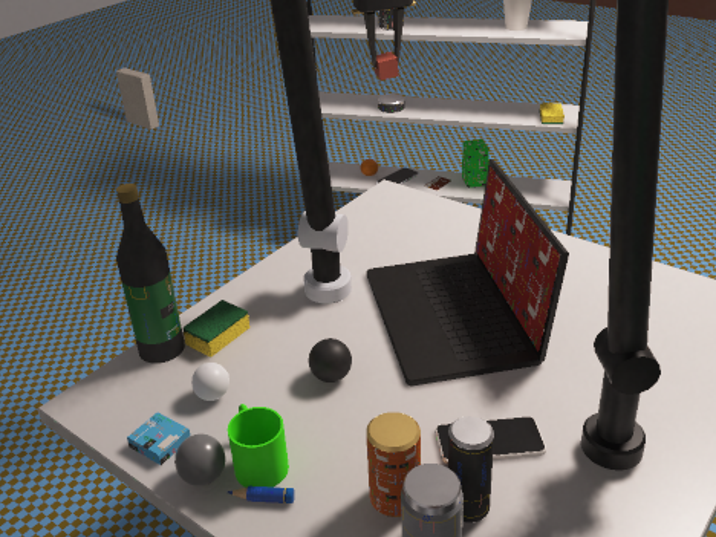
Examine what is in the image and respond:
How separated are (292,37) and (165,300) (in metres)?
0.45

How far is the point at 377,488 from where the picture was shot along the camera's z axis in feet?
3.25

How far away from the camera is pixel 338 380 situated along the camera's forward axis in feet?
3.96

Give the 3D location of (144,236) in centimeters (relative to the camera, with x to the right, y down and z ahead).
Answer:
(-32.0, -4.8, 117.5)

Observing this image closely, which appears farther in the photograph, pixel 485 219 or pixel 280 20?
pixel 485 219

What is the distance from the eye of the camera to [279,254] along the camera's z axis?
5.045 ft

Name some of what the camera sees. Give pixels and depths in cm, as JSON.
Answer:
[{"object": "ball", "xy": [329, 360], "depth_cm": 118.4}, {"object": "mug", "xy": [262, 458], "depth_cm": 102.4}, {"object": "laptop", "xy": [476, 296], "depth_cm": 137.4}, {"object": "can", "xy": [471, 464], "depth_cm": 94.0}]

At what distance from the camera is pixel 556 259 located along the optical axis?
1152mm

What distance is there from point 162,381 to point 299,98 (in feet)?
1.61

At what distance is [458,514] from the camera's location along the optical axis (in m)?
0.91

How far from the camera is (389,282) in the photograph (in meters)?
1.42

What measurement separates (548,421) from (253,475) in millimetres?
421

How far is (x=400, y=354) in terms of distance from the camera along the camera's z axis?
125.6 cm

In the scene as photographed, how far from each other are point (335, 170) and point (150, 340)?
1.55 m

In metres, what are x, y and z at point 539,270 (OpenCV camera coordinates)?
(0.275, 0.002, 1.211)

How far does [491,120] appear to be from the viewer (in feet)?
7.76
